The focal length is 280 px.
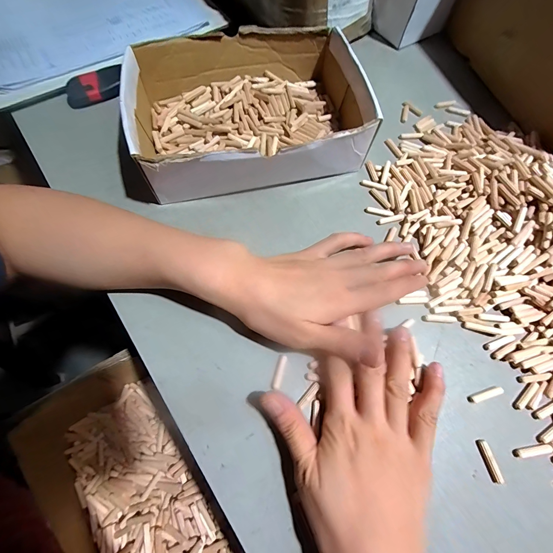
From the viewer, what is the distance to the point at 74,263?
0.225 metres

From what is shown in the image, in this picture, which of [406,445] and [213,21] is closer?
[406,445]

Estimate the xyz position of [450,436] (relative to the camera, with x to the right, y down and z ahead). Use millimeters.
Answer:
(142, 130, 230)

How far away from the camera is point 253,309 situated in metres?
0.221

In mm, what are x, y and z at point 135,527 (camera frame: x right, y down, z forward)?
(-150, 266, 300)

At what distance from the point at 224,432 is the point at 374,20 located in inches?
22.25

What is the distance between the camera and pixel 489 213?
0.956ft

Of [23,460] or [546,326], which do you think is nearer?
[546,326]

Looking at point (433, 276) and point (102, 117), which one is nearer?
point (433, 276)

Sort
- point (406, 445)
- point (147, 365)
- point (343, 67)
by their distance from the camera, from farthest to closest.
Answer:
point (343, 67) > point (147, 365) > point (406, 445)

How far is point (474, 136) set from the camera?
0.346 metres

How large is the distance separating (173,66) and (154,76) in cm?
2.7

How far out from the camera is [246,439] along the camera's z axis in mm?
227

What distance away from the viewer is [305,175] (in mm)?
310

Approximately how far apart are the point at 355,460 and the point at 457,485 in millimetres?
97

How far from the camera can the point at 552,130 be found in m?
0.335

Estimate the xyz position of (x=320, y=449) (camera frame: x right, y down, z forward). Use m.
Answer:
(0.031, 0.124, 0.202)

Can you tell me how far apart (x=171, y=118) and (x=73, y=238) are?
0.621ft

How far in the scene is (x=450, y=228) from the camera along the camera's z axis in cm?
29.0

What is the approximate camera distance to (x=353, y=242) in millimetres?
274

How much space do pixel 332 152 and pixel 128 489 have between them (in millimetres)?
424

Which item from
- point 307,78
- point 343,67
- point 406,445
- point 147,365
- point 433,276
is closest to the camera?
point 406,445

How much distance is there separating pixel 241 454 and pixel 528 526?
221 mm
